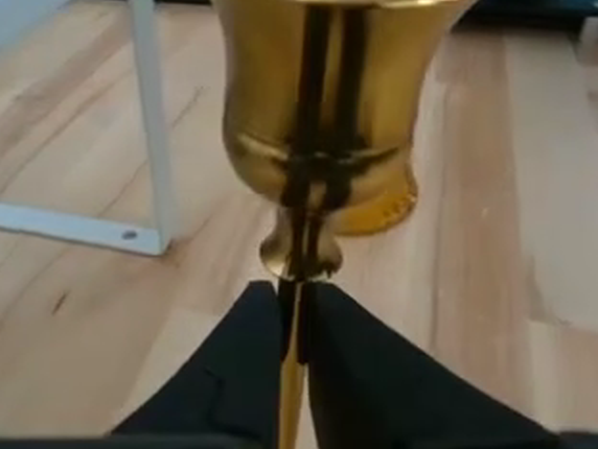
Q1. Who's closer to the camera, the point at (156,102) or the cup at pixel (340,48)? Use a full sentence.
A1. Of the cup at pixel (340,48) and the point at (156,102), the one nearer the lens is the cup at pixel (340,48).

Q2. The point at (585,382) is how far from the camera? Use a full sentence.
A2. Seen from the camera, the point at (585,382) lies at a depth of 22.8 cm.

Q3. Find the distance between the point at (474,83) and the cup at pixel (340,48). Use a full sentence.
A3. The actual distance between the point at (474,83) and the cup at pixel (340,48) is close to 37.0 cm.

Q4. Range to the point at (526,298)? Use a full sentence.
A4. In camera coordinates, the point at (526,298) has a depth of 26.2 cm.

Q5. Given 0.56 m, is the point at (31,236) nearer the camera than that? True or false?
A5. true

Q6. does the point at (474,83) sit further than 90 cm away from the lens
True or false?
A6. false

